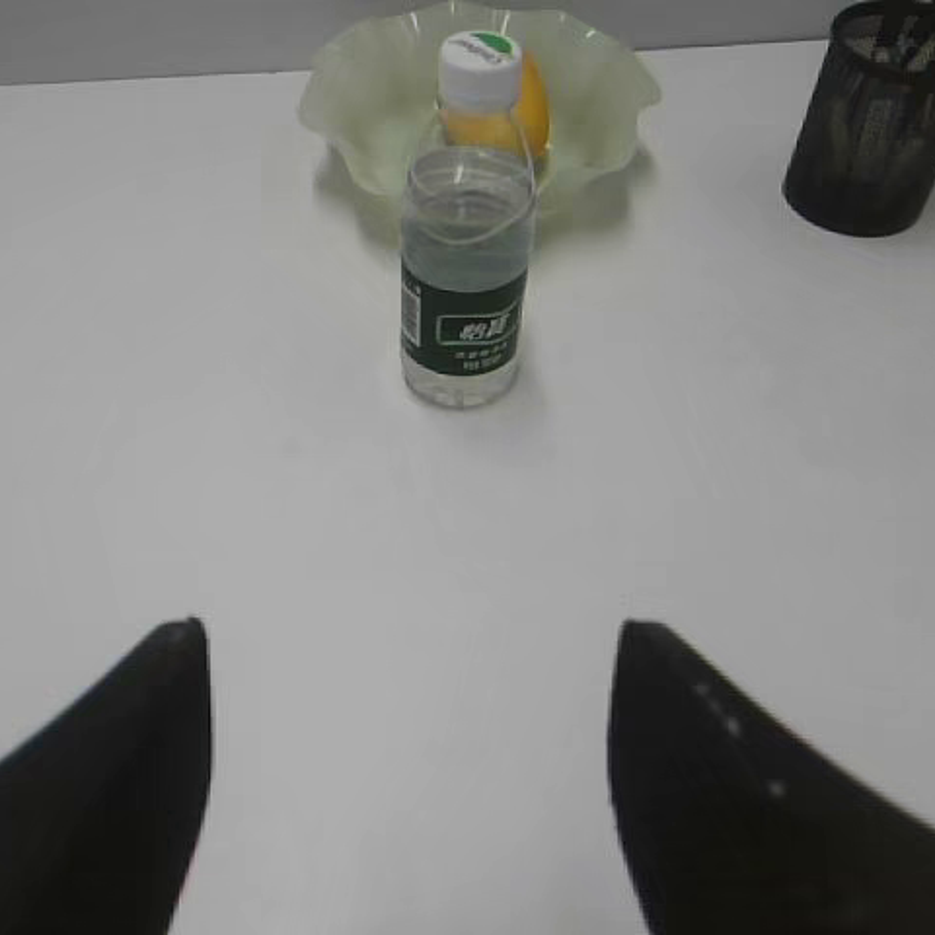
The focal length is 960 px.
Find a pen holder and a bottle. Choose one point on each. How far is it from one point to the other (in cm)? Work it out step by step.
Pen holder: pixel (895, 92), depth ≈ 48.7 cm
Bottle: pixel (470, 199), depth ≈ 39.1 cm
Offset in the image plane ≈ 23.5 cm
Depth offset = 48.7 - 39.1 = 9.6 cm
Total distance = √(offset in the image plane² + depth offset²) = √(23.5² + 9.6²) = 25.4 cm
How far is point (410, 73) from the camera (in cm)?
62.7
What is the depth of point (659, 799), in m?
0.099
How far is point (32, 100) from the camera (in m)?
0.671
